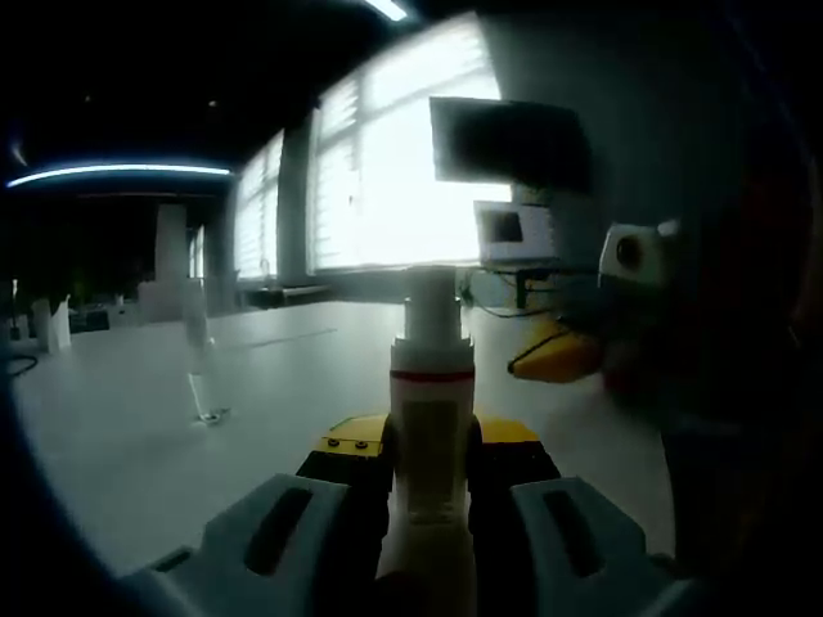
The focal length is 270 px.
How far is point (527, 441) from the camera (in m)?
0.08
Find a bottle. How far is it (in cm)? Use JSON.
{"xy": [432, 354], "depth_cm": 8.4}
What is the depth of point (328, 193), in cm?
205.4
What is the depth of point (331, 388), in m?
0.27
